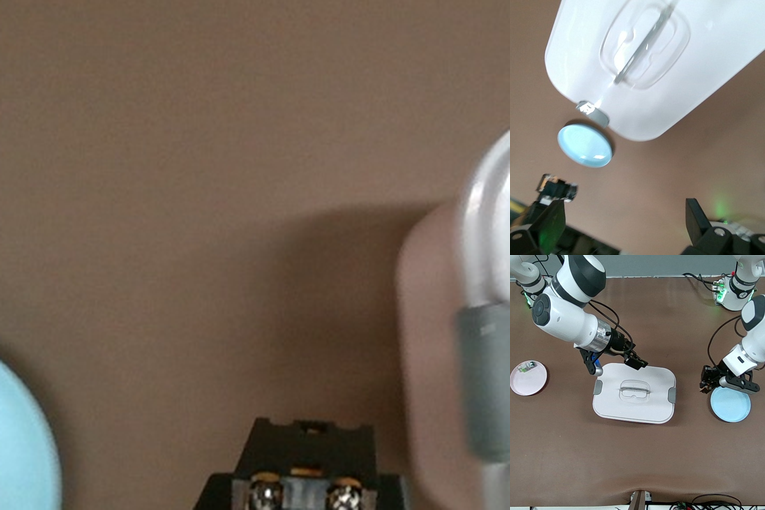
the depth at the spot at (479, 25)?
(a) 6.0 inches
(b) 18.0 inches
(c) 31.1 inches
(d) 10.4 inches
b

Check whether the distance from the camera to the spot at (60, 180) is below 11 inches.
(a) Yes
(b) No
b

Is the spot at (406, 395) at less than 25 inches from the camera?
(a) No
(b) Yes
b

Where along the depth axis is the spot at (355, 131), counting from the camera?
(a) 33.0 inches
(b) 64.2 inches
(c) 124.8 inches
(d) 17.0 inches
d

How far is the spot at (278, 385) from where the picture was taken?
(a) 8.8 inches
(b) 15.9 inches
b

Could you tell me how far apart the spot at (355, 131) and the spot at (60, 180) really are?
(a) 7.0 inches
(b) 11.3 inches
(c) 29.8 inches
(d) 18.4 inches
a

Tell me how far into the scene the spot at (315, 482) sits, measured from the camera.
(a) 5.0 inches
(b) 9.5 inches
a

